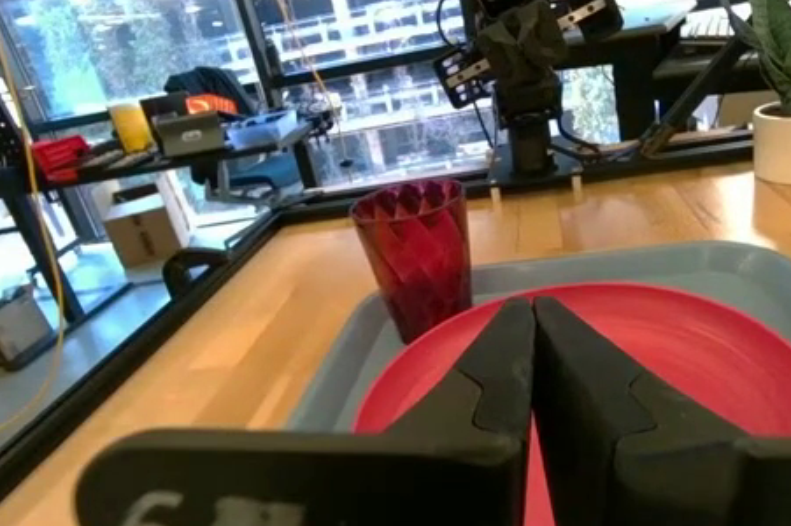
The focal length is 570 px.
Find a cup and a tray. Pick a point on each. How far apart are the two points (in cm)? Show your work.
Cup: pixel (409, 218), depth ≈ 41.7 cm
Tray: pixel (733, 272), depth ≈ 46.9 cm
Difference in the image plane ≈ 26.7 cm
Depth difference = 46.9 - 41.7 = 5.2 cm
Distance = √(difference in the image plane² + depth difference²) = √(26.7² + 5.2²) = 27.2 cm
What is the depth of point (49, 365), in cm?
246.1
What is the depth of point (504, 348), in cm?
8.1
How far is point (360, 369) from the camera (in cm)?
43.5
